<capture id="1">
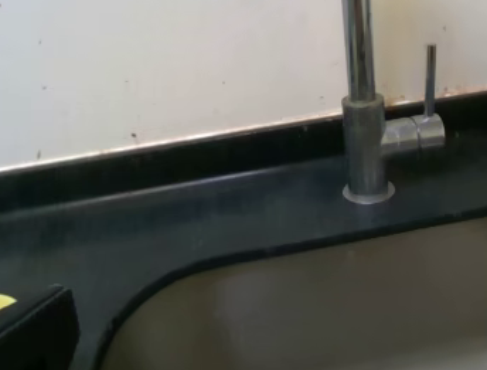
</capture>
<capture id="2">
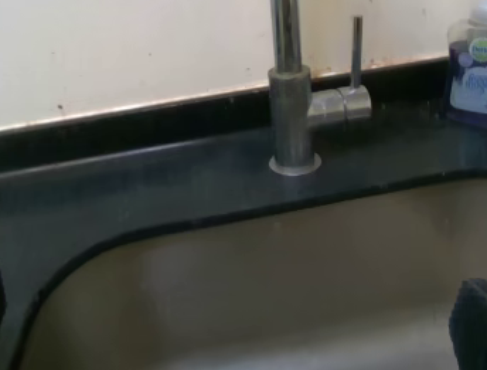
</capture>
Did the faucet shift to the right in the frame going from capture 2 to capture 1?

yes

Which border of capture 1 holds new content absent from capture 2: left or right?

left

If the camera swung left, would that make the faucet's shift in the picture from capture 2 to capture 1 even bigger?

yes

